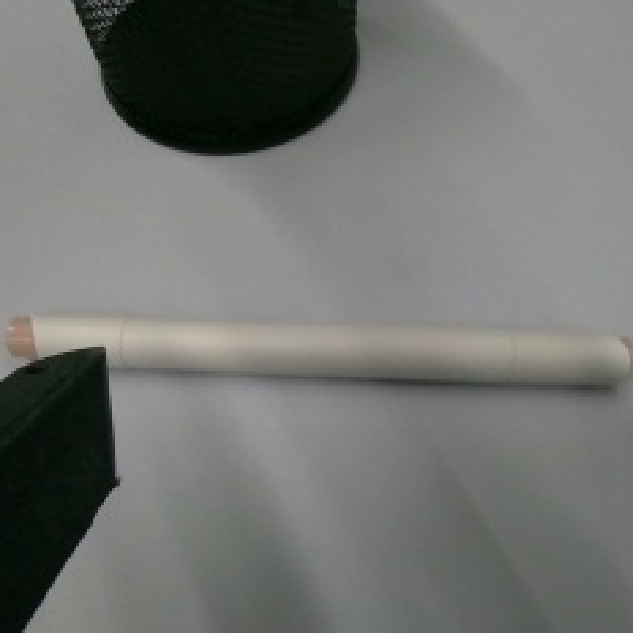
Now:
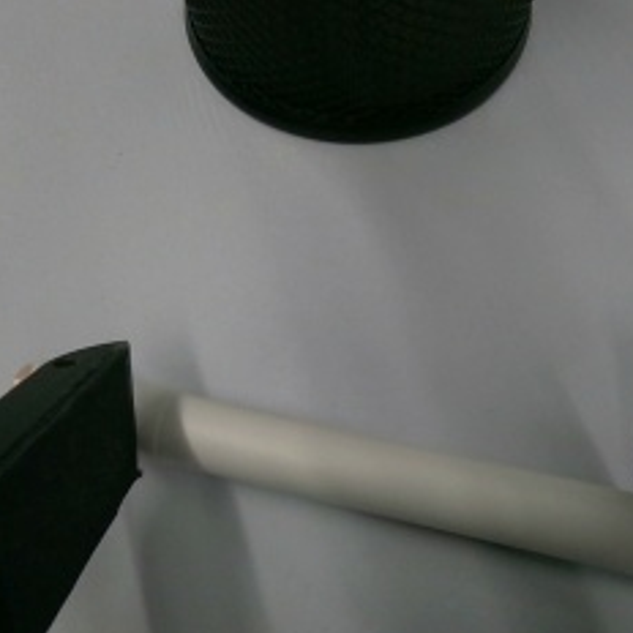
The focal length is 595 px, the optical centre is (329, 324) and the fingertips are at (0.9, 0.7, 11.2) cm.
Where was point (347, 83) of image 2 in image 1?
[226, 108]
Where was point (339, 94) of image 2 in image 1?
[222, 117]
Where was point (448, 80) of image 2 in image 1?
[301, 98]
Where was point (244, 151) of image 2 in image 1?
[157, 169]
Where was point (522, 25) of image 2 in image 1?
[351, 55]
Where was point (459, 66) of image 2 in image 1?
[306, 88]
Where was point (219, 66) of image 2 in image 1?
[132, 110]
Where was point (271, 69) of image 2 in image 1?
[170, 104]
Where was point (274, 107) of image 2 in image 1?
[176, 134]
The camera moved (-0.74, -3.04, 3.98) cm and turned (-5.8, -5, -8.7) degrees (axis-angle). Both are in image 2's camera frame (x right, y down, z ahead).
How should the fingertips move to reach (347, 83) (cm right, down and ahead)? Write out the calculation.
Match in image 1: (226, 108)
Lens distortion: small
Without the rotation = (226, 108) rotated by (5.8, 5, 8.7) degrees = (315, 30)
Disparity in y = 30 - 83 = -53 px
Pixels from centre = 30 - 324 = -294 px
Depth = (focal length * move down - pixels from centre * move ahead) / disparity = (595 * (-3.04) - (-294) * 3.98) / (-53) = (-1808.8 - (-1170.12)) / (-53) = -638.68 / (-53) = 12.1 cm
Right of the camera = (x - centre x) * depth / focal length = (347 - 329) * 12.1 / 595 = 0.4 cm
Down from the camera = (y - centre y) * depth / focal length = (83 - 324) * 12.1 / 595 = -4.9 cm
Offset = (right, down, depth) - fingertips = (0.4, -4.9, 12.1) - (0.9, 0.7, 11.2) = (-0.5, -5.6, 0.9) cm
Is that point where the fingertips would close? no
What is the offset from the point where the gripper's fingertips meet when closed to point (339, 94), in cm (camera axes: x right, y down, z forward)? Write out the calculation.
Match in image 1: (222, 117)
Lens distortion: small
Without the rotation = (222, 117) rotated by (5.8, 5, 8.7) degrees = (309, 39)
Disparity in y = 39 - 94 = -55 px
Pixels from centre = 39 - 324 = -285 px
Depth = (focal length * move down - pixels from centre * move ahead) / disparity = (595 * (-3.04) - (-285) * 3.98) / (-55) = (-1808.8 - (-1134.3)) / (-55) = -674.5 / (-55) = 12.3 cm
Right of the camera = (x - centre x) * depth / focal length = (339 - 329) * 12.3 / 595 = 0.2 cm
Down from the camera = (y - centre y) * depth / focal length = (94 - 324) * 12.3 / 595 = -4.8 cm
Offset = (right, down, depth) - fingertips = (0.2, -4.8, 12.3) - (0.9, 0.7, 11.2) = (-0.7, -5.5, 1.1) cm
Is that point where the fingertips would close? no
